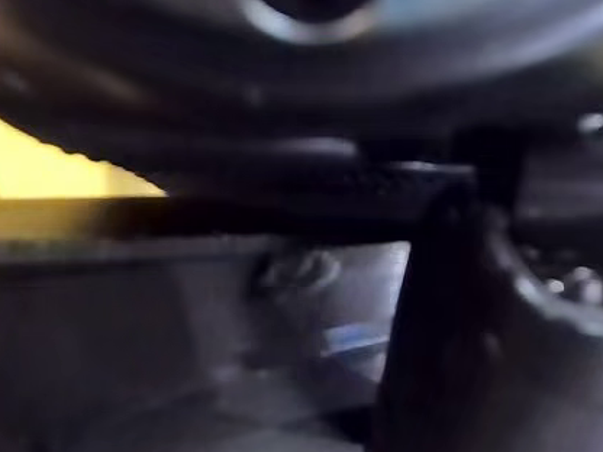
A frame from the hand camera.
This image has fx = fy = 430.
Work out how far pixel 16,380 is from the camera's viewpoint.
Approx. 0.080 m.

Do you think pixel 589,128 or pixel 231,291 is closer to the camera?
Pixel 589,128.

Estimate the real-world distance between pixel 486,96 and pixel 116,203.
Approx. 0.067 m.

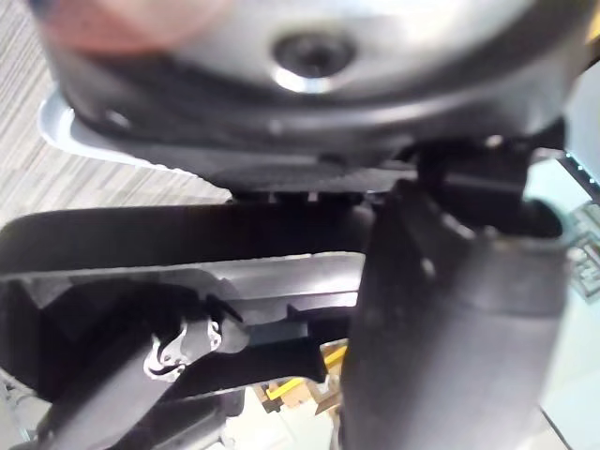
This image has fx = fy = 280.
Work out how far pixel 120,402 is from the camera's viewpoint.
Approx. 0.126 m.

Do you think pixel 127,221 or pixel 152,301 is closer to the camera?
Pixel 127,221.

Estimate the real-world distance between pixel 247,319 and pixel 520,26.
Approx. 0.144 m.

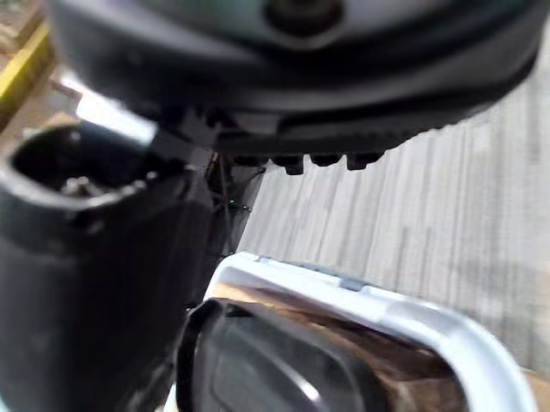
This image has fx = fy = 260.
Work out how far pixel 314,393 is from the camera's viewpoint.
Approx. 0.170 m.

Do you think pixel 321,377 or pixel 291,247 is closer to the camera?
Pixel 321,377.

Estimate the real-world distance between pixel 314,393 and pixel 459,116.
Approx. 0.179 m.

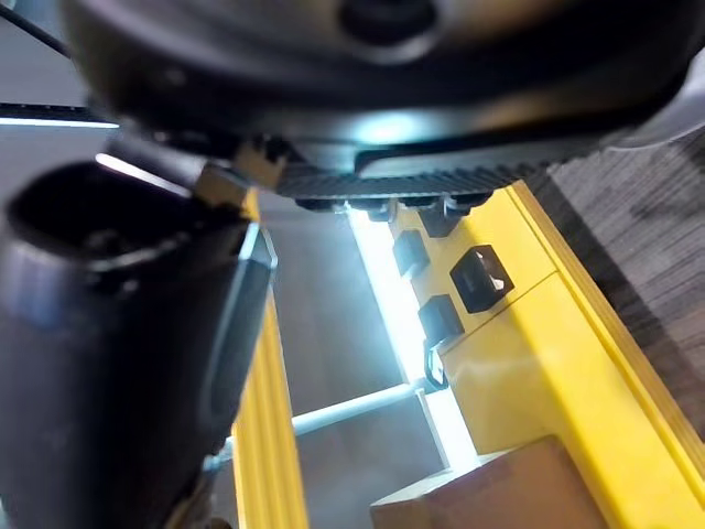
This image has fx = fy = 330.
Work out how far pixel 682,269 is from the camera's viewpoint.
Approx. 0.617 m.

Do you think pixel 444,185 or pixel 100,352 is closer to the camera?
Pixel 100,352.

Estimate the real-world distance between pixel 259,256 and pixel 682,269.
Approx. 0.829 m.

